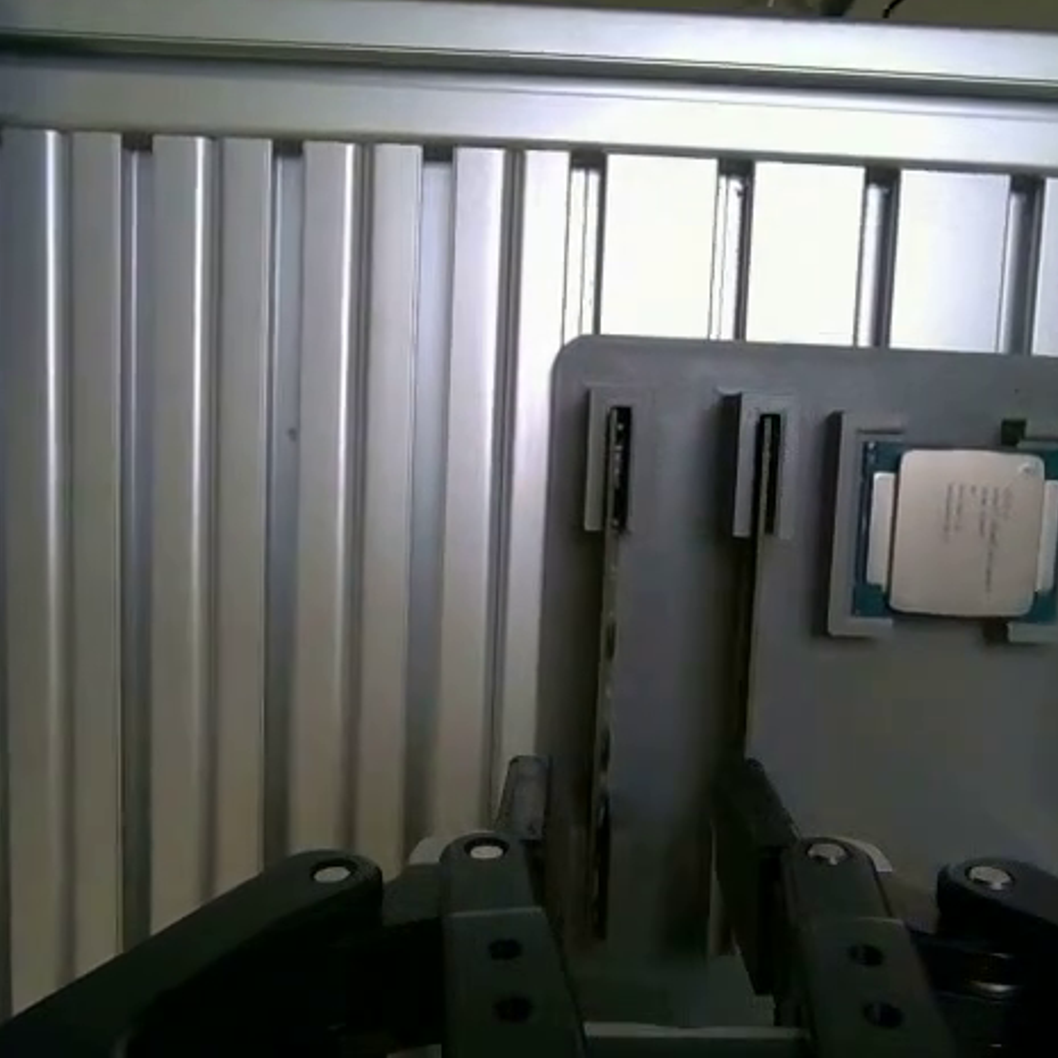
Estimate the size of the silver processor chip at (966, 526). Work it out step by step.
Real span ~ 4.2 cm
Edges: (962, 614), (971, 451)
Span in pixels = sqrt((971 - 962)**2 + (614 - 451)**2) = 163 px
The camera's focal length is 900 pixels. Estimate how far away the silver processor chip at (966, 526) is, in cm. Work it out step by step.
Distance from the camera = focal length * real span / span in pixels = 900 * 4.2 / 163 = 23.2 cm
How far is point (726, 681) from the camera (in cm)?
24.2
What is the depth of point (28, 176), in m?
0.24
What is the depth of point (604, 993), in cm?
24.7
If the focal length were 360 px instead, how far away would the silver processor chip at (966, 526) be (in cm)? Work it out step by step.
Distance from the camera = focal length * real span / span in pixels = 360 * 4.2 / 163 = 9.3 cm
